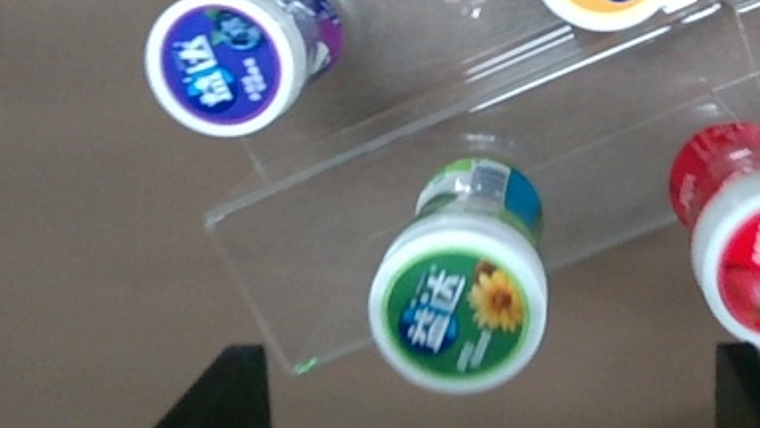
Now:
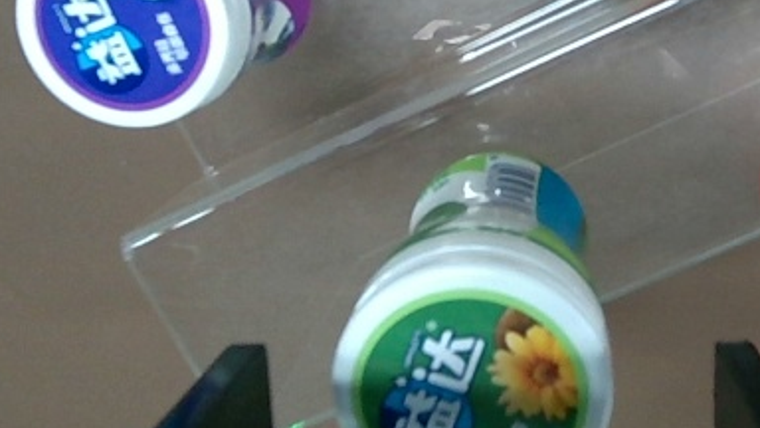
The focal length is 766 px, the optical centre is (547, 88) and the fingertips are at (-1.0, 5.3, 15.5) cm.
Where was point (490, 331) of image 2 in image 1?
[469, 273]
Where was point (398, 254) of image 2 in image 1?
[410, 226]
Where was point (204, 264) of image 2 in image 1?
[266, 235]
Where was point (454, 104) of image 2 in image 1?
[449, 122]
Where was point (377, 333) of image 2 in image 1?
[397, 274]
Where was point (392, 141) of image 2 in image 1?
[404, 149]
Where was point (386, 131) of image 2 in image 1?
[399, 142]
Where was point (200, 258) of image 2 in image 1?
[263, 231]
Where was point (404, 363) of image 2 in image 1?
[415, 292]
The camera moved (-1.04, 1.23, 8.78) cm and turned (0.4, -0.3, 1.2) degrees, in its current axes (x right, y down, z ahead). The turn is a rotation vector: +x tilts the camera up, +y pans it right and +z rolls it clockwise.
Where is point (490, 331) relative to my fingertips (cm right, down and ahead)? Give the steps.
In image 1: (469, 273)
Lens distortion: small
Corrected for the turn = (469, 273) rotated by (-0.4, 0.3, -1.2) degrees = (477, 280)
Parallax in y = 280 - 331 = -51 px
Pixels from centre = 280 - 88 = 192 px
Depth = (focal length * move down - pixels from centre * move ahead) / parallax = (766 * 1.23 - 192 * 8.78) / (-51) = (942.18 - 1685.76) / (-51) = -743.58 / (-51) = 14.6 cm
Right of the camera = (x - centre x) * depth / focal length = (490 - 547) * 14.6 / 766 = -1.1 cm
Down from the camera = (y - centre y) * depth / focal length = (331 - 88) * 14.6 / 766 = 4.6 cm
Offset = (right, down, depth) - fingertips = (-1.1, 4.6, 14.6) - (-1.0, 5.3, 15.5) = (-0.1, -0.7, -0.9) cm
Between the fingers? yes
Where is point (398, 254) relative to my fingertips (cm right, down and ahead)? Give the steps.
In image 1: (410, 226)
Lens distortion: small
Corrected for the turn = (410, 226) rotated by (-0.4, 0.3, -1.2) degrees = (417, 234)
Parallax in y = 234 - 254 = -20 px
Pixels from centre = 234 - 88 = 146 px
Depth = (focal length * move down - pixels from centre * move ahead) / parallax = (766 * 1.23 - 146 * 8.78) / (-20) = (942.18 - 1281.88) / (-20) = -339.7 / (-20) = 17.0 cm
Right of the camera = (x - centre x) * depth / focal length = (398 - 547) * 17.0 / 766 = -3.3 cm
Down from the camera = (y - centre y) * depth / focal length = (254 - 88) * 17.0 / 766 = 3.7 cm
Offset = (right, down, depth) - fingertips = (-3.3, 3.7, 17.0) - (-1.0, 5.3, 15.5) = (-2.3, -1.6, 1.5) cm
Between the fingers? no
